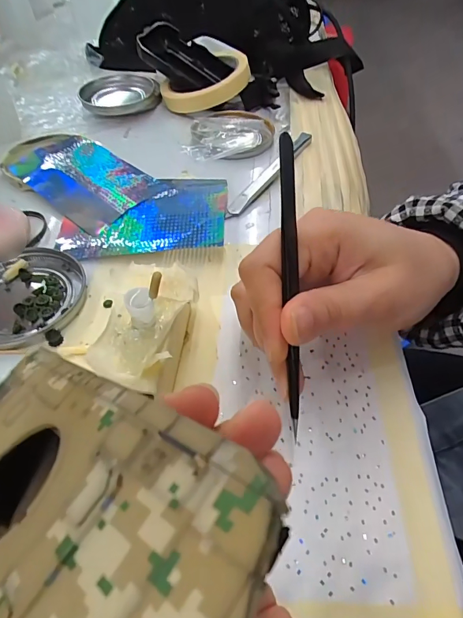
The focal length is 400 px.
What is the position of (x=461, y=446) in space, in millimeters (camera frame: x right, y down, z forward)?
(211, 126, 366)

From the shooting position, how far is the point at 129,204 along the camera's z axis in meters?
0.31

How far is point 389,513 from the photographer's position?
172 mm

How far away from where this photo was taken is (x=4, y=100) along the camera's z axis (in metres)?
0.37

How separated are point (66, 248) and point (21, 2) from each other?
0.51 meters

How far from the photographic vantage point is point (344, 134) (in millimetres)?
391

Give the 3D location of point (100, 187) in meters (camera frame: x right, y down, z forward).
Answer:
(-0.105, -0.097, 0.321)

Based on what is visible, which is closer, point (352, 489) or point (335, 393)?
point (352, 489)

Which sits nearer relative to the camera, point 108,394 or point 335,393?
point 108,394

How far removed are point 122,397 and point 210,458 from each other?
1.02 inches

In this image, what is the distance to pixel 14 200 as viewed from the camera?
325 millimetres

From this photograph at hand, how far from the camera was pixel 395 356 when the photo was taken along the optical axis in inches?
8.76

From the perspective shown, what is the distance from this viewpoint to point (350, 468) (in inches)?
7.30

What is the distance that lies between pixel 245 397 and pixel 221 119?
0.30 meters

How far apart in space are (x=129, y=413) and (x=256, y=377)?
155mm

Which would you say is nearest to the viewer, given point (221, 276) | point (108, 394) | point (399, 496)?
point (108, 394)

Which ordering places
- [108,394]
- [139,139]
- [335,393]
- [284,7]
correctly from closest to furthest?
1. [108,394]
2. [335,393]
3. [139,139]
4. [284,7]

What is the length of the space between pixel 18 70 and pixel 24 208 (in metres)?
0.28

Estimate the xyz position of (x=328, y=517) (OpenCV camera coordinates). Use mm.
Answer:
(42, 90, 172)

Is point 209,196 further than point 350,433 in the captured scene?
Yes

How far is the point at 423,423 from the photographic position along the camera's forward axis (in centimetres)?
20.3

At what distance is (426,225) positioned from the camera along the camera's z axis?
234 millimetres
